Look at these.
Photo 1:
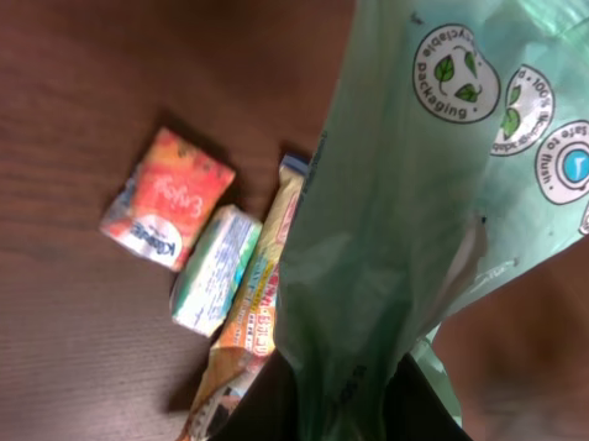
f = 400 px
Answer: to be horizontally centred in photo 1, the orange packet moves right.
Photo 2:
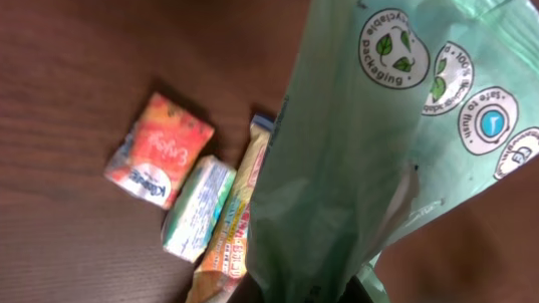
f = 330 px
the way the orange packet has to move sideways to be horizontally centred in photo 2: right.
